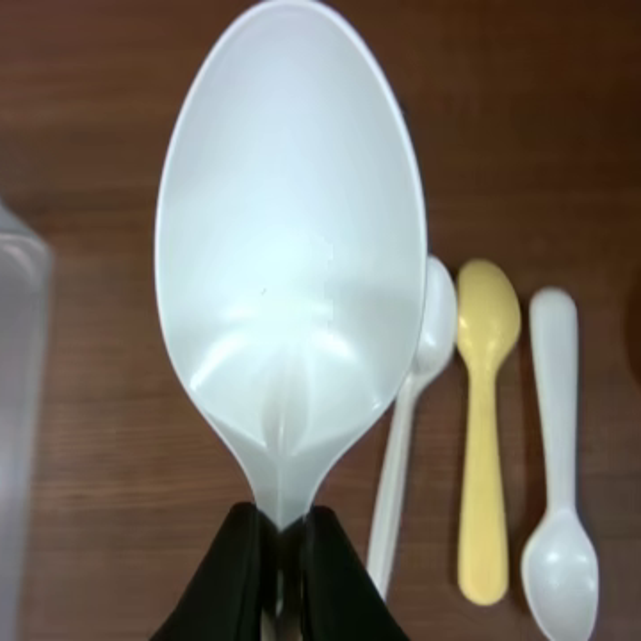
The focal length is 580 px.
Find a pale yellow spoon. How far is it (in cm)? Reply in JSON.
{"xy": [486, 294], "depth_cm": 27.5}
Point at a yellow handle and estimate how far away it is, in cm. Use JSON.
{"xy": [483, 543], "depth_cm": 25.8}
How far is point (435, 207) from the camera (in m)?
0.297
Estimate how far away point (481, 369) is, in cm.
27.3
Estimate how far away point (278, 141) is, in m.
0.115
